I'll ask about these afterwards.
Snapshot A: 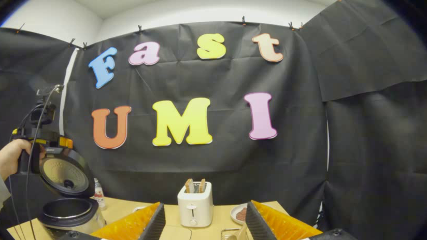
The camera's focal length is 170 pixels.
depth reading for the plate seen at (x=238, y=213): 61.8 cm
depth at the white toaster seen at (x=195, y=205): 52.4 cm
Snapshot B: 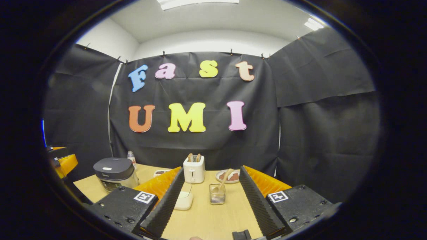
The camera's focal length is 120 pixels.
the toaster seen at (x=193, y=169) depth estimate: 62.0 cm
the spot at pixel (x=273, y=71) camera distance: 112.1 cm
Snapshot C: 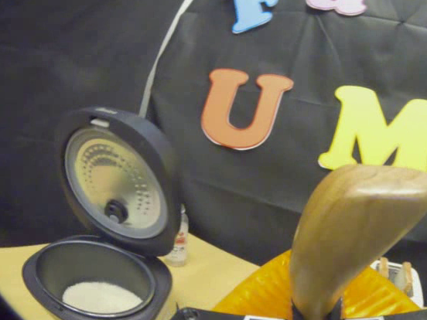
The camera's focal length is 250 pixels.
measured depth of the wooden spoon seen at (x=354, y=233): 6.2 cm
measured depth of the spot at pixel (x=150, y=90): 96.0 cm
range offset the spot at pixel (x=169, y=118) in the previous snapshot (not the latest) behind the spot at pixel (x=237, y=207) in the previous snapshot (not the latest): 65.5 cm
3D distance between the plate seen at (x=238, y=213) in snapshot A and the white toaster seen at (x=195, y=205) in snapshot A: 23.2 cm
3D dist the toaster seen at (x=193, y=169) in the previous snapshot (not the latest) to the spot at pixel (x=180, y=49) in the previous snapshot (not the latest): 155.2 cm
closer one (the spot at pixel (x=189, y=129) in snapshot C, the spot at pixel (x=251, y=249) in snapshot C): The spot at pixel (x=251, y=249) in snapshot C
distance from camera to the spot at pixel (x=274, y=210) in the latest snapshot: 72.5 cm
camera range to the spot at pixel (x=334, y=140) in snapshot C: 65.9 cm
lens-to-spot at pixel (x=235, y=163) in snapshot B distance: 98.3 cm
